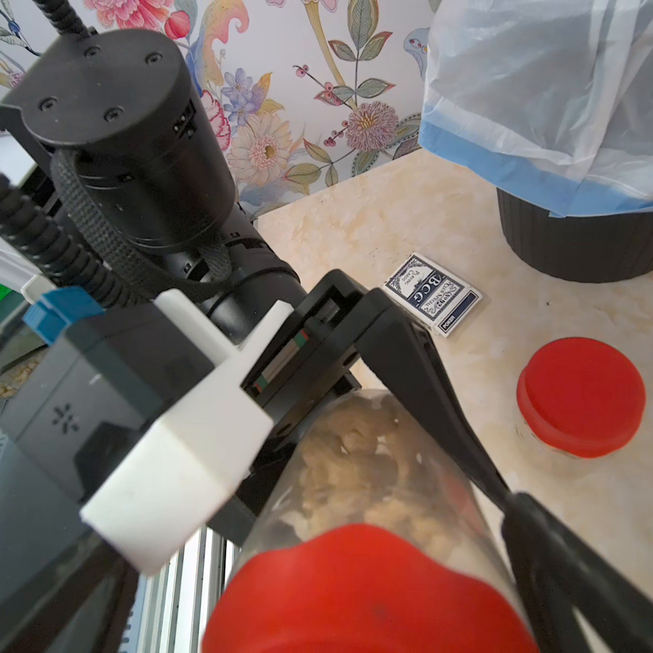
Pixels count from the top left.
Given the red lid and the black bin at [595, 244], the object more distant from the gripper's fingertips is the black bin.
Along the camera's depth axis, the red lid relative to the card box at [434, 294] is closer.
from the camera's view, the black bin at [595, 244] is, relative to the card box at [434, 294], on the right.
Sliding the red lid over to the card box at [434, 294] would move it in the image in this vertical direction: up.
